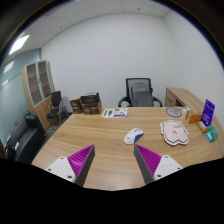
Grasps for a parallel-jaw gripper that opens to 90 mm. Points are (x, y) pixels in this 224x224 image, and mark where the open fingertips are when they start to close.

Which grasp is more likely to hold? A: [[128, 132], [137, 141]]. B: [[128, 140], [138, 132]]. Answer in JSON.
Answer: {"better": "A", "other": "too_narrow"}

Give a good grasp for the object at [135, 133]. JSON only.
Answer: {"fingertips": [[122, 138], [139, 139]]}

